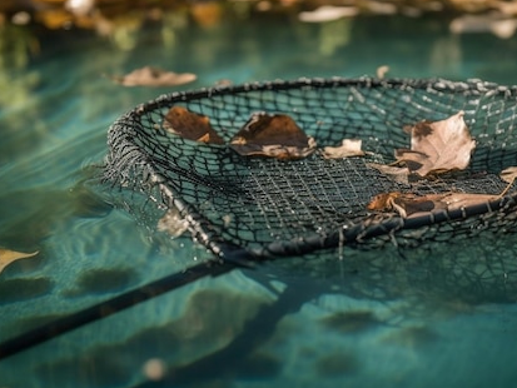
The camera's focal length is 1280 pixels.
Q1. How long is it, the small leaf fragment seen at column 426, row 202?
A1. It comes to about 0.099 m.

Q2. I'd like the distance from the camera to the fishing net.
A2. About 1.028 m.

Q3. In the actual world, the fishing net seen at column 347, row 183 is how far from the small leaf fragment seen at column 426, row 202?
A3. Roughly 0.097 m.

